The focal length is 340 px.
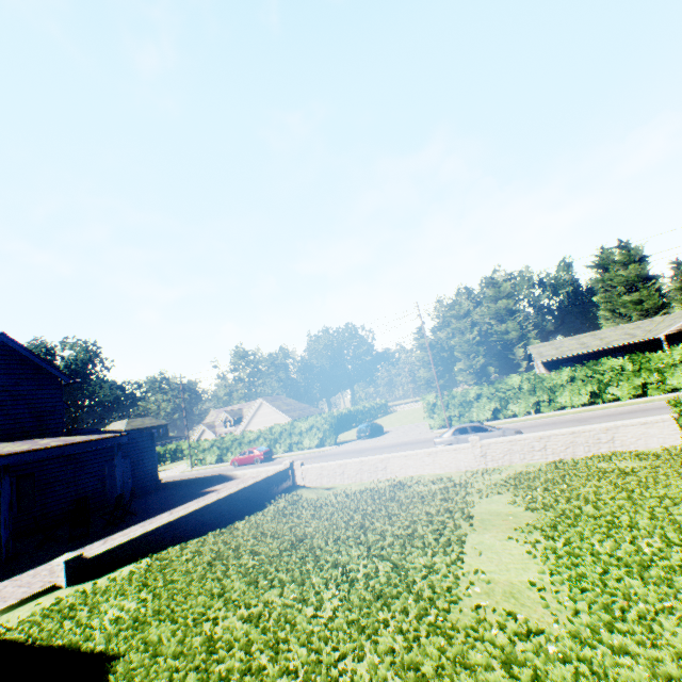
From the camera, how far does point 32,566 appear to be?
10.1 m

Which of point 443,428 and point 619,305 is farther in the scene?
point 619,305

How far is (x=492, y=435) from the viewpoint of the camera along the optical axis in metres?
18.8

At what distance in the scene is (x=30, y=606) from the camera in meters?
7.52

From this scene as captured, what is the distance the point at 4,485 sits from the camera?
1173 cm

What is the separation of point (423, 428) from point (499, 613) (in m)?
32.9

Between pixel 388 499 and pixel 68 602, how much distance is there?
9208 mm

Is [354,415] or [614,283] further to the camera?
[614,283]

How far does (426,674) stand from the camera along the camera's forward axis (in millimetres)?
3527

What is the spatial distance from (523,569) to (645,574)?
1490 mm

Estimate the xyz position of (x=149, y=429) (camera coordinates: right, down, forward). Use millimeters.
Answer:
(-41860, 19472, 74625)

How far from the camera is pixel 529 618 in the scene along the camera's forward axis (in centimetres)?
414

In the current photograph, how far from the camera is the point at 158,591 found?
271 inches

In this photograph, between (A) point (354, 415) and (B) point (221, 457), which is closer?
(B) point (221, 457)

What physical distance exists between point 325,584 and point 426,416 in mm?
28648

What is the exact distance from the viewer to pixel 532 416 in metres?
28.5

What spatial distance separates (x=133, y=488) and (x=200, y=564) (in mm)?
8780

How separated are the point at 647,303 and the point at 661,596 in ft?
286

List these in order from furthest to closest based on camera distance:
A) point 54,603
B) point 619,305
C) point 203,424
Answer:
point 619,305 → point 203,424 → point 54,603

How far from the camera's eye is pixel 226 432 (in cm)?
5544

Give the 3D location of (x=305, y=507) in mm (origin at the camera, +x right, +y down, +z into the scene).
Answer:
(-1379, 6442, 13172)

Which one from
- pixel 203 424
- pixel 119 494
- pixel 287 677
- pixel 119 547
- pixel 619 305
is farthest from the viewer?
pixel 619 305

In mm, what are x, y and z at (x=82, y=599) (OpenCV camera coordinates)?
(-5601, 5601, 7391)
